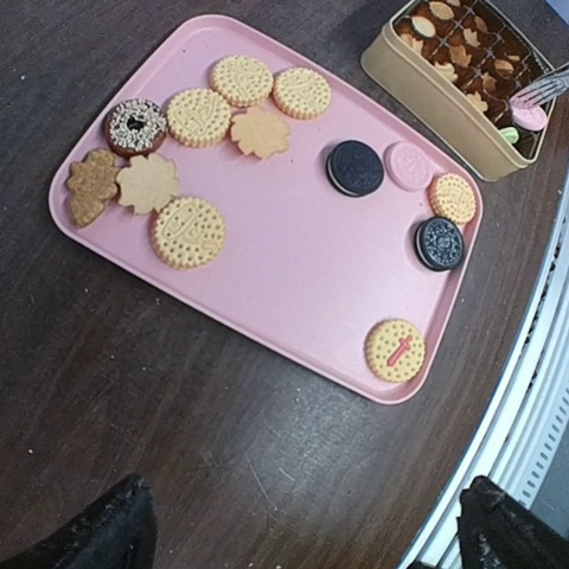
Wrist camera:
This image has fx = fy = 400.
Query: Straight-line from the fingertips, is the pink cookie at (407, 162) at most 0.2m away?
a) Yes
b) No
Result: b
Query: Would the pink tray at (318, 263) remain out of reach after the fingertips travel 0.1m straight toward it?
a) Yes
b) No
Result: a
